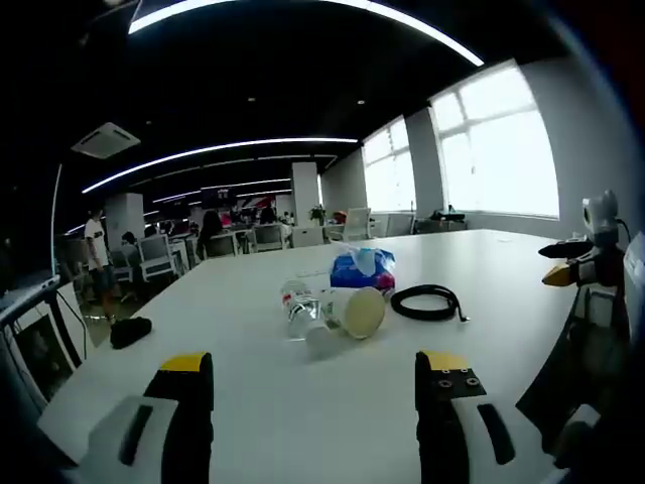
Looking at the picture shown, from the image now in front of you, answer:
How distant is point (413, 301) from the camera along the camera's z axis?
37.3cm

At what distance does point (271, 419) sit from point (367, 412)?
3.52 inches

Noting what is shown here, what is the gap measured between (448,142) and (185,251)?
479.5cm

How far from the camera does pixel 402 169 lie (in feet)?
12.033

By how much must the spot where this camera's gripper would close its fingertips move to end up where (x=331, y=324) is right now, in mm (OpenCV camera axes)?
(22, 61, 212)

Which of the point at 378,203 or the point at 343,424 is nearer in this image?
the point at 343,424

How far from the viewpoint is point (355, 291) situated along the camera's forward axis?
274 mm

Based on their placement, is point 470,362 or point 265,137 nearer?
point 470,362

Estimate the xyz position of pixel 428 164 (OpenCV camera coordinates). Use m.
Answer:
(1.767, -1.460, 2.876)

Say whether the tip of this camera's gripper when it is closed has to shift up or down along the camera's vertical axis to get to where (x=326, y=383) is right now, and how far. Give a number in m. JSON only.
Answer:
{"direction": "down", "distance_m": 0.088}

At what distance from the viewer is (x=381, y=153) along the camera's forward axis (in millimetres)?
4266

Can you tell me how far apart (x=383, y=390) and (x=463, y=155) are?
3.112 metres

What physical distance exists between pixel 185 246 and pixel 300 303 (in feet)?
13.458

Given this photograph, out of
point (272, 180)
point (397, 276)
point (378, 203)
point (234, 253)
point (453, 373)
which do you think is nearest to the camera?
point (453, 373)

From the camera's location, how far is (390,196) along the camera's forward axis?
4202 millimetres

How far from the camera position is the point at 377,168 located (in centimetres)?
452.7

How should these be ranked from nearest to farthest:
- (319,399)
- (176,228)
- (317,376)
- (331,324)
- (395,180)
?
(319,399) → (317,376) → (331,324) → (176,228) → (395,180)

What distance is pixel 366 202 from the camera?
204.05 inches

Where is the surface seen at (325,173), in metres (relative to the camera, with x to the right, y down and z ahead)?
(0.190, -2.541, 6.301)

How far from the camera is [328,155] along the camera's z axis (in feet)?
19.116

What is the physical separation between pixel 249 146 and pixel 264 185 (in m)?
1.310

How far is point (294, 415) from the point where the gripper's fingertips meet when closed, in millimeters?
107

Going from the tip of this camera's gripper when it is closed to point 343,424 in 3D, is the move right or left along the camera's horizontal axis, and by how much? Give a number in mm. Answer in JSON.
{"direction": "right", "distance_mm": 24}

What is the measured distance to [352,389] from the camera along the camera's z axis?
18.8 centimetres

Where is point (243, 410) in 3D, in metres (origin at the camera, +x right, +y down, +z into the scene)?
(-0.075, 0.155, 0.162)

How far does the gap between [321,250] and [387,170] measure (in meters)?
3.858
